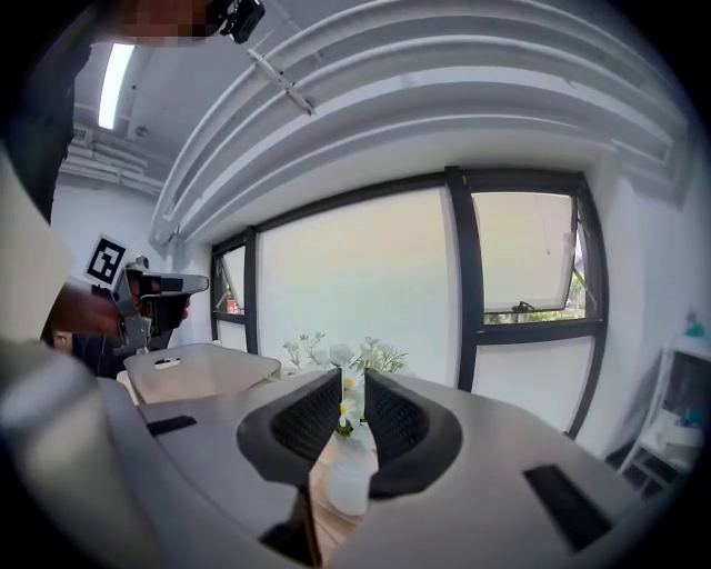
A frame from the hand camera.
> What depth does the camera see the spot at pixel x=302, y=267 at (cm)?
120.6
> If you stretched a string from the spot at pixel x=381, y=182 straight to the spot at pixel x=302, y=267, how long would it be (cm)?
78.5
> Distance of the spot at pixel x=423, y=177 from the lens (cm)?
81.5
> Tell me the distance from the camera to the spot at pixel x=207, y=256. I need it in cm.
166.5
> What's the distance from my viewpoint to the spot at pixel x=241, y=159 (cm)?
80.5
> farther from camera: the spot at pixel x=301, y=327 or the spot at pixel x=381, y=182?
spot at pixel x=301, y=327
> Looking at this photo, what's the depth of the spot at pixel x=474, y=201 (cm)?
74.8
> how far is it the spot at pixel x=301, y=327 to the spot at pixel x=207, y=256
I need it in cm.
164.8
